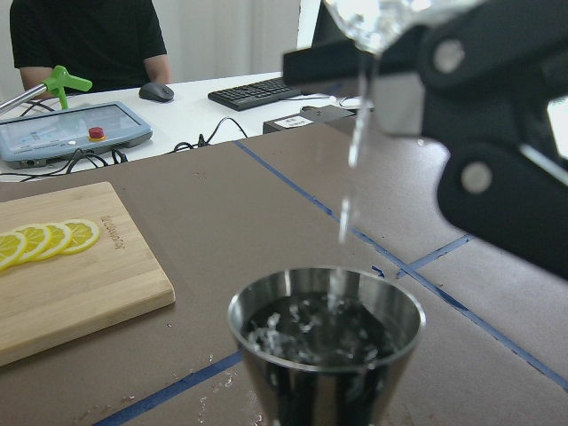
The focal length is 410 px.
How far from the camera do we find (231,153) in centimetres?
68.7

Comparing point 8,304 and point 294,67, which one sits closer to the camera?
point 294,67

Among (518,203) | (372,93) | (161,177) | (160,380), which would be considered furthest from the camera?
(161,177)

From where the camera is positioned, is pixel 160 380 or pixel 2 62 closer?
pixel 160 380

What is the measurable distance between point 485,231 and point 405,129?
0.093 feet

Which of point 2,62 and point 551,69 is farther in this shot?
point 2,62

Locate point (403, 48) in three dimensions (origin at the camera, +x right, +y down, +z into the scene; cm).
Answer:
(2.4, -3.3, 8.2)

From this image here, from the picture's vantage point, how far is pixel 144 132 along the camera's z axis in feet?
3.006

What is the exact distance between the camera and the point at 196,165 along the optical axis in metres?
0.638

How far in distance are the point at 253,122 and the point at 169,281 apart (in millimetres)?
758

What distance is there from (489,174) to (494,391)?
33.9 cm

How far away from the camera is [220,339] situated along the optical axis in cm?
36.4

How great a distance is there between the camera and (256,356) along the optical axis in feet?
0.331

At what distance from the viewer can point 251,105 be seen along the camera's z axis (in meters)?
1.181

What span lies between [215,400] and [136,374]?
0.225 feet

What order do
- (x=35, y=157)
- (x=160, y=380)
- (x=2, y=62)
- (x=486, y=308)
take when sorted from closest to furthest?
(x=160, y=380)
(x=486, y=308)
(x=35, y=157)
(x=2, y=62)

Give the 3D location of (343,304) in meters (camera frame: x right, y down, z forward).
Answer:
(0.020, 0.031, 0.144)

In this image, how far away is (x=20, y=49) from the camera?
4.125 feet

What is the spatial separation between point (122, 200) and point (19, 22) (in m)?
1.071

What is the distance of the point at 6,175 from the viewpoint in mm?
773

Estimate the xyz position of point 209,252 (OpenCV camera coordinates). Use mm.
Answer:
(-84, 42, 464)

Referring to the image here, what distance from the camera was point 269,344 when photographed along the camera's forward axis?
0.130 metres

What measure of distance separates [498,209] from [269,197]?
511 mm
